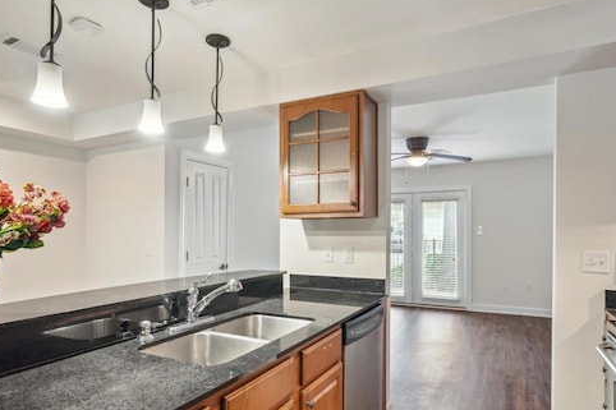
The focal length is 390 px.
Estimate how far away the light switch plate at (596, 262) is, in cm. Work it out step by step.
Endpoints: (581, 262), (611, 262)
True size ≈ 16.6 cm
Size in the image = 611 - 581 = 30 px
Distance = focal length × true size / size in the image = 390 × 16.6 / 30 = 215.8 cm
